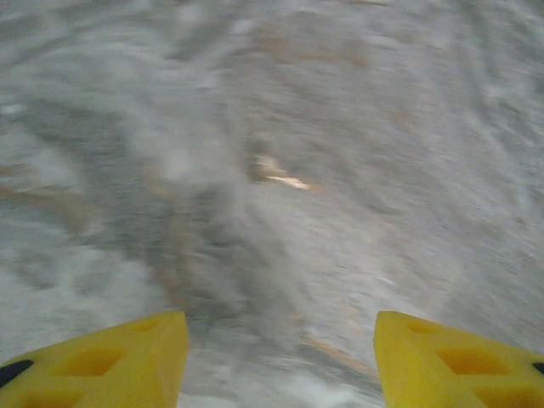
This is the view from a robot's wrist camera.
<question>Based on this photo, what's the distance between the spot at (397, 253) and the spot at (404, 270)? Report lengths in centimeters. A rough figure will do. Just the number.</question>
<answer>1</answer>
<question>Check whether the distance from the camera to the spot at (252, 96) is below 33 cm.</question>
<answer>yes</answer>
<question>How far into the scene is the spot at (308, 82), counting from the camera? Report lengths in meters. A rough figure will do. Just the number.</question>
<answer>0.17</answer>
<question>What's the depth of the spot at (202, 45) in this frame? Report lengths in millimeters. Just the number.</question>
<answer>160</answer>
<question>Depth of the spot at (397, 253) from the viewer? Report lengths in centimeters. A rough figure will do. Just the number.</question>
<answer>18</answer>
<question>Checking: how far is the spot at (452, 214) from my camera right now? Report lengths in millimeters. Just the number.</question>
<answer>188</answer>
